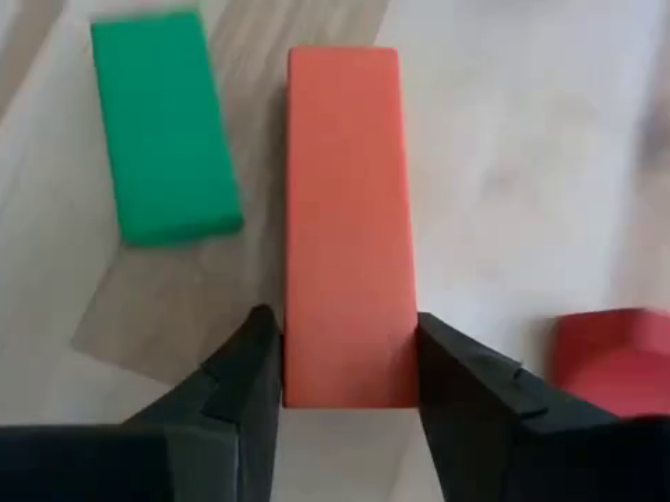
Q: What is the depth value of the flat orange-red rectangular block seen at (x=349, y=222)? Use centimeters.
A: Approx. 10.5 centimeters
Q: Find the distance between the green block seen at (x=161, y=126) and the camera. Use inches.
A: Approx. 4.3 inches
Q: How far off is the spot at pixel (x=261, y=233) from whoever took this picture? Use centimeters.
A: Approx. 12.2 centimeters
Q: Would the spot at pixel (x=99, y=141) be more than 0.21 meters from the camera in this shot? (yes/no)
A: No
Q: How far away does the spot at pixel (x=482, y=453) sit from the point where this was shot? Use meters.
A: Approx. 0.067 meters
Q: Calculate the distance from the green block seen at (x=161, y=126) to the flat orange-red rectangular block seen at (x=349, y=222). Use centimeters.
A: Approx. 5.3 centimeters
